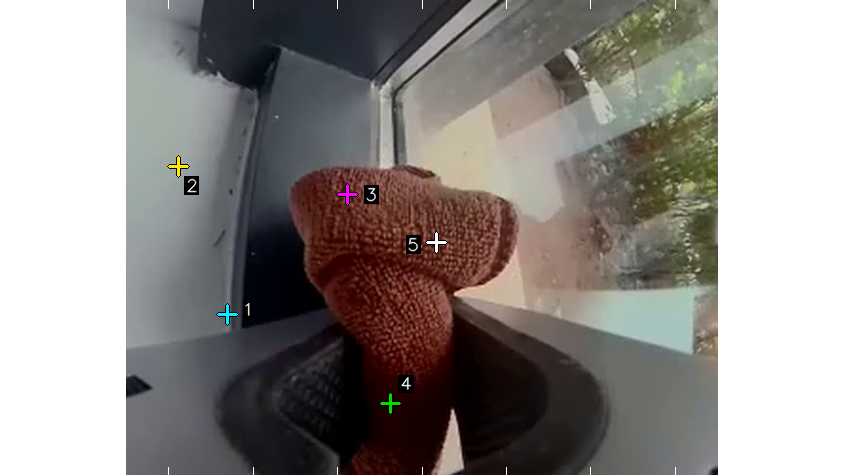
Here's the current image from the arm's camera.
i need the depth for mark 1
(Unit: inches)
5.8 inches.
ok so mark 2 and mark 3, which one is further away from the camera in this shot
Mark 2.
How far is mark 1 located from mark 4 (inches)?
5.0 inches.
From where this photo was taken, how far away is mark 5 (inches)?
2.6 inches.
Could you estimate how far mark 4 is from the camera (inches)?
2.8 inches.
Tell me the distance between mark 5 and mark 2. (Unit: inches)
6.7 inches.
